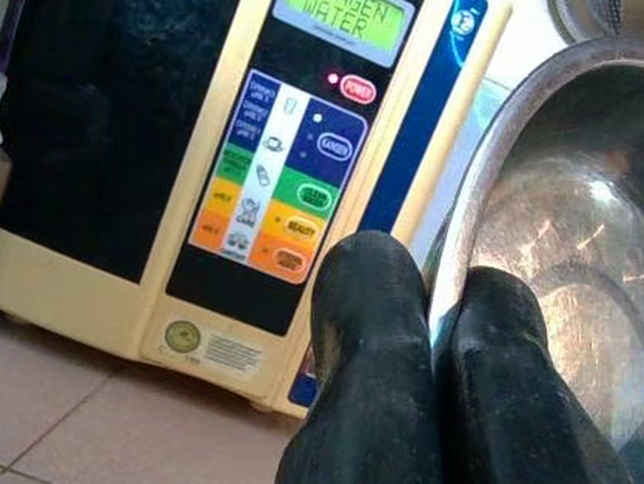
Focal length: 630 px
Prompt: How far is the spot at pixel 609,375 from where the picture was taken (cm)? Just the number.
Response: 17.2

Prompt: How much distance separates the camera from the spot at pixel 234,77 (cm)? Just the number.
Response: 33.3

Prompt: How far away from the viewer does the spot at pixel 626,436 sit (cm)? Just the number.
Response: 17.2

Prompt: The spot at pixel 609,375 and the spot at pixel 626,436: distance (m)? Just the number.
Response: 0.019

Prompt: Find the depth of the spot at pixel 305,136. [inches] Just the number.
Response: 13.3

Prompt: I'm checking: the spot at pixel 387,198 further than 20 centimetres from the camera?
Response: Yes.

